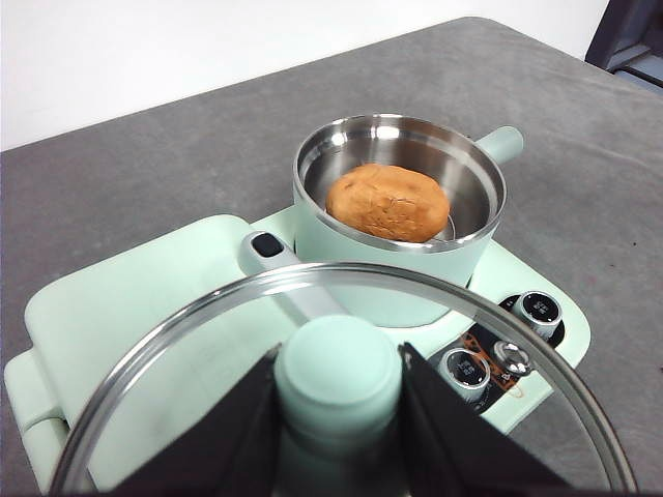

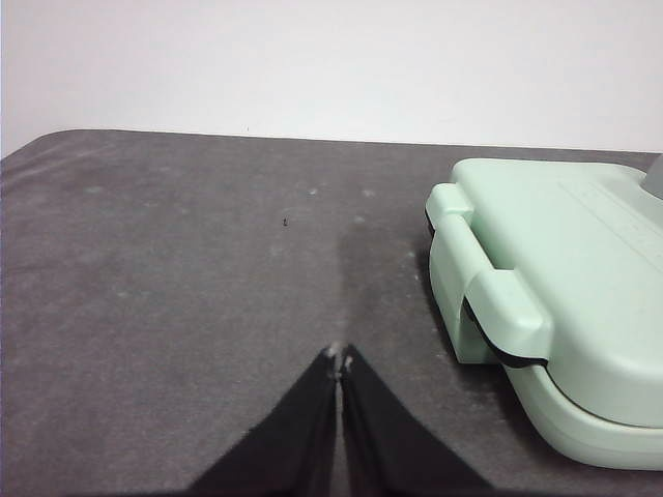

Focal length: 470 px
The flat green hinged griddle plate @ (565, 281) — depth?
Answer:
Around 237 millimetres
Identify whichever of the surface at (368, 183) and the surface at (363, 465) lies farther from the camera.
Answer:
The surface at (368, 183)
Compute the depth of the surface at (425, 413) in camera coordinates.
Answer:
Around 267 millimetres
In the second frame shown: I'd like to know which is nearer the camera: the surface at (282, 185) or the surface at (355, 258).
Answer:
The surface at (355, 258)
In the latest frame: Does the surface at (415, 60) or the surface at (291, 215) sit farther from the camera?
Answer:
The surface at (415, 60)
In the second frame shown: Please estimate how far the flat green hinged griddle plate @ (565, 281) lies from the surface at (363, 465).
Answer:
Around 186 millimetres
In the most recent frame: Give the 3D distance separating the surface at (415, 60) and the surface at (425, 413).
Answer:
Around 541 millimetres
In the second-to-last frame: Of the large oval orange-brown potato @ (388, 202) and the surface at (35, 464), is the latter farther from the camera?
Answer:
No
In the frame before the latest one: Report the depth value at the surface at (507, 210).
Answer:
Around 546 millimetres
